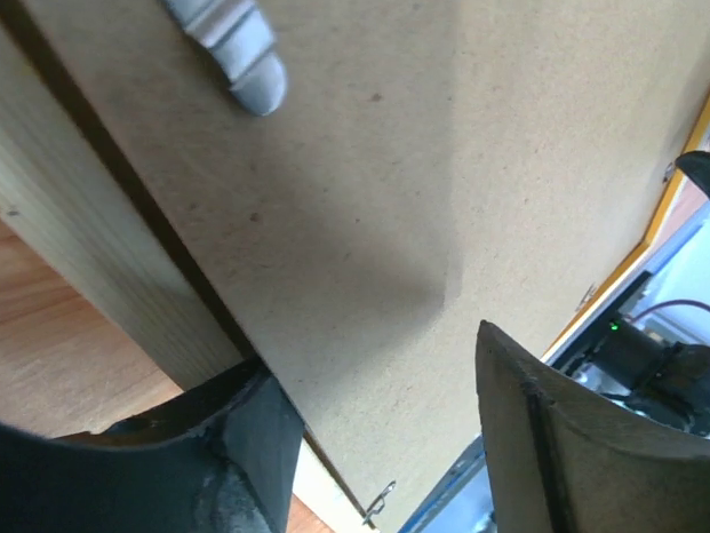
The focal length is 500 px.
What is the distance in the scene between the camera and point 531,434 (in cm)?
8.6

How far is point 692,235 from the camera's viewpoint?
670mm

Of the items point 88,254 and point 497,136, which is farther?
point 497,136

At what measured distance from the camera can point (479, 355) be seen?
0.444ft

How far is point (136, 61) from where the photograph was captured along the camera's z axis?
6.5cm

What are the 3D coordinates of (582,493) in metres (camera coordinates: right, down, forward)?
(0.031, 0.031, 0.063)

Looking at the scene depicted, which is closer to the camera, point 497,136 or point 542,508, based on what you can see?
point 542,508

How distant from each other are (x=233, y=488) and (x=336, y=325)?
56 millimetres

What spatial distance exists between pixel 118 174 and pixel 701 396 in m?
0.535

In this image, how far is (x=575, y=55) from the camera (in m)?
0.139

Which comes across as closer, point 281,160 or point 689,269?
point 281,160

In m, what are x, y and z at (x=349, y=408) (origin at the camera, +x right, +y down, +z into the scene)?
(-0.002, 0.046, 0.161)

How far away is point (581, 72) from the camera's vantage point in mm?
147

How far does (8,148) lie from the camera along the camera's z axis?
66mm

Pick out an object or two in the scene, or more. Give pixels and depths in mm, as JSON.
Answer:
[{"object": "rail", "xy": [52, 222], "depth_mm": 75}, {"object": "panel", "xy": [417, 165], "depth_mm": 115}]

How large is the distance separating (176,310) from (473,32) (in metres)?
0.083

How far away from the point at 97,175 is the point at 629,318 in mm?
654

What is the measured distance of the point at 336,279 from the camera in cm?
11.7
